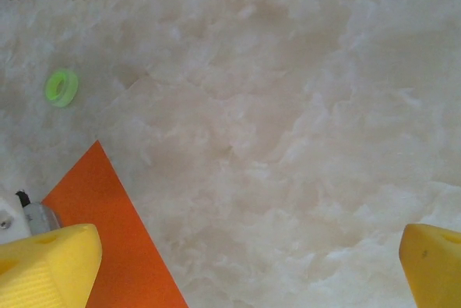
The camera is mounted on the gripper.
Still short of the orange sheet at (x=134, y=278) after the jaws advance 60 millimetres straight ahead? Yes.
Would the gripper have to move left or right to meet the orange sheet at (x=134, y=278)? Left.
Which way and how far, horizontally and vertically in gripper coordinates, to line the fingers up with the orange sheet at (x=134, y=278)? 102 millimetres to the left and 168 millimetres down.
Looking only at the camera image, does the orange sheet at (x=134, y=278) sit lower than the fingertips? Yes.
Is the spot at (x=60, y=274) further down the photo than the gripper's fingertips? Yes.
